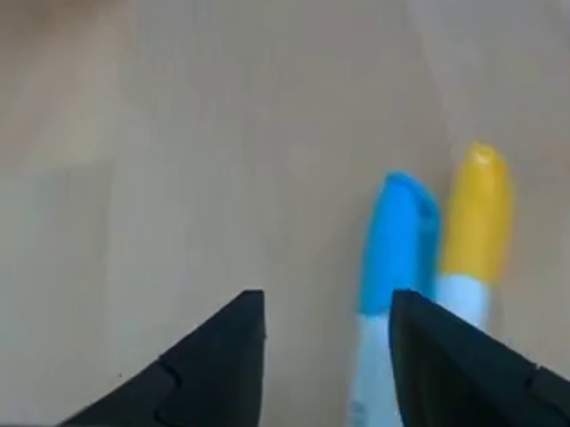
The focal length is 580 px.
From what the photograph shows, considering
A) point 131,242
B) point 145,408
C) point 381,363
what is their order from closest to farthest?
point 145,408
point 381,363
point 131,242

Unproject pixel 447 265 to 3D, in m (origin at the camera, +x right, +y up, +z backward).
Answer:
(0.036, -0.012, -0.131)

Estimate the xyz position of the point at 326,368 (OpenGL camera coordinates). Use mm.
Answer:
(9, -34, -127)

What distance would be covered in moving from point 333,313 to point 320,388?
0.018 m

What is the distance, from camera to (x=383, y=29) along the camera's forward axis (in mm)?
184

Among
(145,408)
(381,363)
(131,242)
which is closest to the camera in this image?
(145,408)

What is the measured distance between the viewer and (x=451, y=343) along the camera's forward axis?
0.081m

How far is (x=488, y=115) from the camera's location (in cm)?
16.4

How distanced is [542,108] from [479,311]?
7.2 cm

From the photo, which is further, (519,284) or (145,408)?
(519,284)

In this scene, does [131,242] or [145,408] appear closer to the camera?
[145,408]

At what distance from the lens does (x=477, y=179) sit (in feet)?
0.456

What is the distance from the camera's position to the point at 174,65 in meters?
0.177

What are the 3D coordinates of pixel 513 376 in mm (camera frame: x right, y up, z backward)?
(28, -20, -71)

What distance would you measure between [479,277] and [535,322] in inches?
0.70

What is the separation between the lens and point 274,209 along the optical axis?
0.148 m

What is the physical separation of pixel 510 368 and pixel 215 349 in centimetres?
3.8

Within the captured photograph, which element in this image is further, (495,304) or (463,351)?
(495,304)

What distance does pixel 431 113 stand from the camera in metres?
0.165

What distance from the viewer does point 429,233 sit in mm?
138

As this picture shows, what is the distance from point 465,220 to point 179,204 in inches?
2.78

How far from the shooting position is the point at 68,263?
14.1cm

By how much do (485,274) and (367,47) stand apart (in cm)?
8.5
